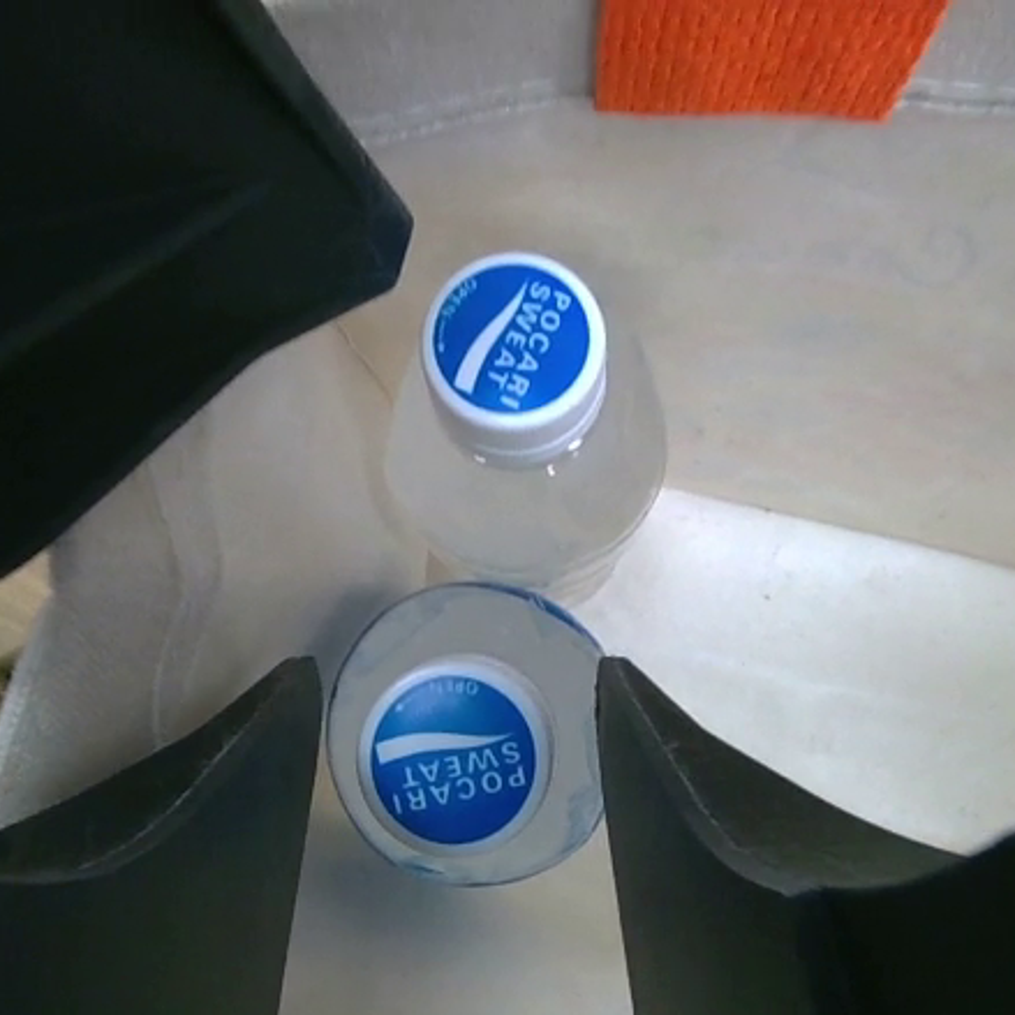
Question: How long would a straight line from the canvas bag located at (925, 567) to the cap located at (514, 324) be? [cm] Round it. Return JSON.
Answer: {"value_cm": 25}

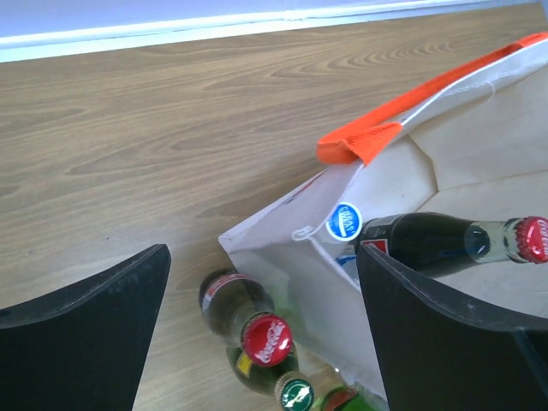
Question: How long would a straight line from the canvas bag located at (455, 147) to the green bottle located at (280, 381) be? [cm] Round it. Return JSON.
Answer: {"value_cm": 36}

